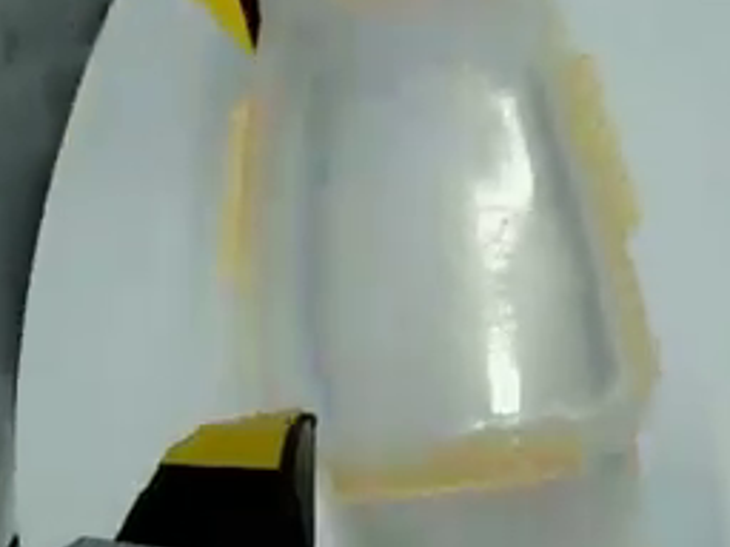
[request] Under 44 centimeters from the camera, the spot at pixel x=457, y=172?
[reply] Yep.
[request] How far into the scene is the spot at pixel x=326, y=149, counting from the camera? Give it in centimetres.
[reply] Somewhere near 26.7 centimeters.
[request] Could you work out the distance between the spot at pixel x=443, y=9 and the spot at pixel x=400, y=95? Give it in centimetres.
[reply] approx 5.8 centimeters
